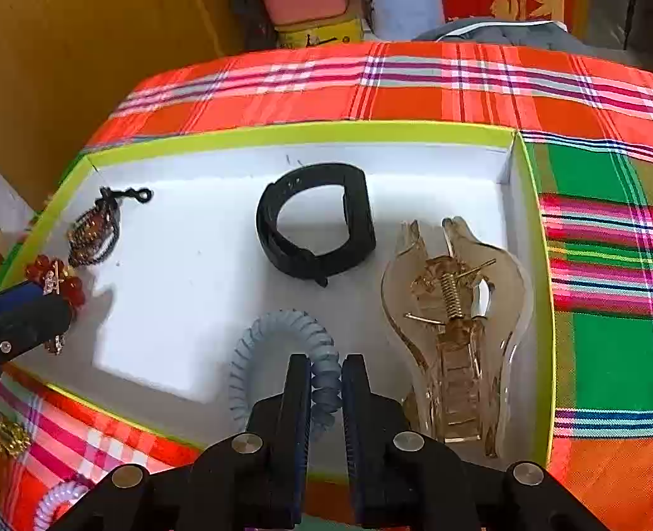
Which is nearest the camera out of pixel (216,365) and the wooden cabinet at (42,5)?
Pixel (216,365).
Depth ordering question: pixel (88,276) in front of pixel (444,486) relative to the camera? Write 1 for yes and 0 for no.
0
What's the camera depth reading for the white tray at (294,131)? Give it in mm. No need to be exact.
194 mm.
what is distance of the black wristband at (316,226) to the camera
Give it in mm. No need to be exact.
189 mm.
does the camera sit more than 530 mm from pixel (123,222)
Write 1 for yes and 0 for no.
0
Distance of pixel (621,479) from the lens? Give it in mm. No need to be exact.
97 mm.
